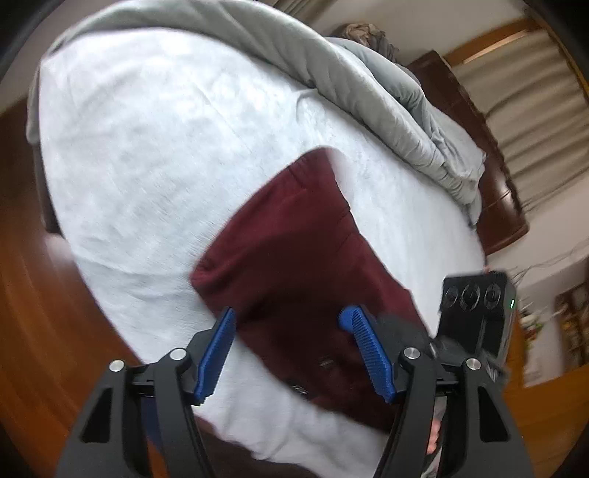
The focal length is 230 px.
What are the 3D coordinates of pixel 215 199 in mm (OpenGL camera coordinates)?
(-71, 44, -193)

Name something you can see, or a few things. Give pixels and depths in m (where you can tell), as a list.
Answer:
- white bed cover (154, 139): 0.169 m
- grey duvet (368, 85): 0.381 m
- dark wooden headboard (493, 191)

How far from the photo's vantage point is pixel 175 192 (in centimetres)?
17.2

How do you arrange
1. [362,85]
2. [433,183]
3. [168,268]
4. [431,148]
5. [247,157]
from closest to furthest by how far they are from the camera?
[168,268] → [247,157] → [362,85] → [431,148] → [433,183]

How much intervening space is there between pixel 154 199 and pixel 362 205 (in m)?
0.30

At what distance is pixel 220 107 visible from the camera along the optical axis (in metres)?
0.22

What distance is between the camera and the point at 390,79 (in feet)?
1.99

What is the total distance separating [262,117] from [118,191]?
193 millimetres

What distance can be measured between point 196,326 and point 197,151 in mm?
160

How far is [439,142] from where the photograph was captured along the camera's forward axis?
0.72 meters

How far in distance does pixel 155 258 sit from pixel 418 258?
49.0cm

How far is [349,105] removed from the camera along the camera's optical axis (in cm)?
42.9

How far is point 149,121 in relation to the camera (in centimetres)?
16.8

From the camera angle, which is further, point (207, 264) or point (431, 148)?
point (431, 148)

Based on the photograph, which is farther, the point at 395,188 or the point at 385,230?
the point at 395,188

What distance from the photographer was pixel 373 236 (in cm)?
34.1

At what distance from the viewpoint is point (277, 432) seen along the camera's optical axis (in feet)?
0.60

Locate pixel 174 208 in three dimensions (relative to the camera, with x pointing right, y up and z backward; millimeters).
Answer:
(-99, 33, -168)
